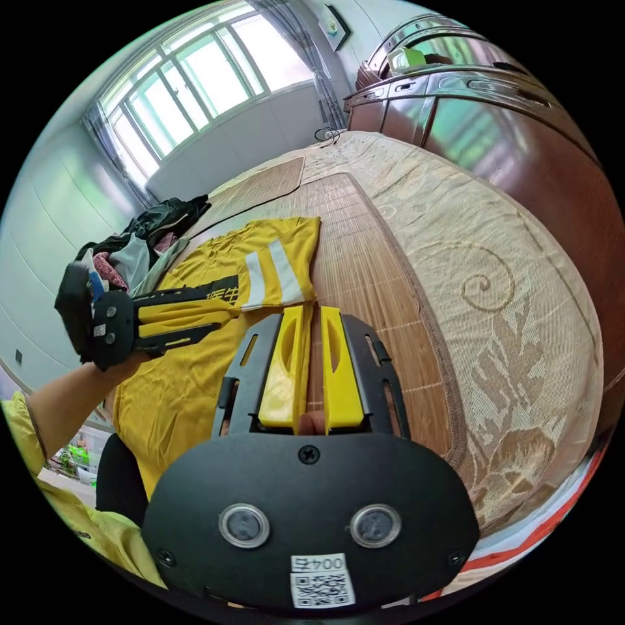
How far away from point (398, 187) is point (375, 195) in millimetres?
59

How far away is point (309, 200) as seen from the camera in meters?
0.458

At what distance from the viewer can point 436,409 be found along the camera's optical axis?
0.443ft

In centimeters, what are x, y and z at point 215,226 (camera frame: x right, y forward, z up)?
(-38.9, 60.9, 35.7)

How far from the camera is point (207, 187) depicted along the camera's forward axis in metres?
1.712

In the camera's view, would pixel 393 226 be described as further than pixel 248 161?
No

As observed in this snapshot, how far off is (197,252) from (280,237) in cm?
35.1

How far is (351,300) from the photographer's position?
0.783ft

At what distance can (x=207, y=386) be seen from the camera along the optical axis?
9.41 inches

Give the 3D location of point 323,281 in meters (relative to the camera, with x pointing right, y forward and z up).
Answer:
(0.016, 0.275, 0.054)

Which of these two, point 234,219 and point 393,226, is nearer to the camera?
point 393,226

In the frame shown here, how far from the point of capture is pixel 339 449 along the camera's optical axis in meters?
0.046

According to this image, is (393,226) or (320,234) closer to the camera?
(393,226)

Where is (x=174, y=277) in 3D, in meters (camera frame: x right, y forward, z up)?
(-0.478, 0.507, 0.136)

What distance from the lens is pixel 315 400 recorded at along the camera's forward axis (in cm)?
18.6

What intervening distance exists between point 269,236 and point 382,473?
45.8 cm

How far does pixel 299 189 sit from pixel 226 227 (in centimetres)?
28.6

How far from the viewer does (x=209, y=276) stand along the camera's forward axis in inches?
16.13

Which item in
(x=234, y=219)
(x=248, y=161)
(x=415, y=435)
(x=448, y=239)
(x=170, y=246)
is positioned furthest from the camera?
(x=248, y=161)

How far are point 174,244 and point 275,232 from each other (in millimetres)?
555

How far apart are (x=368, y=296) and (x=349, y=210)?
24.6 centimetres

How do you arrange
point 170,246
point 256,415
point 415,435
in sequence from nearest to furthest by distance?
point 256,415 < point 415,435 < point 170,246

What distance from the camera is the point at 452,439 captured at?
113 millimetres
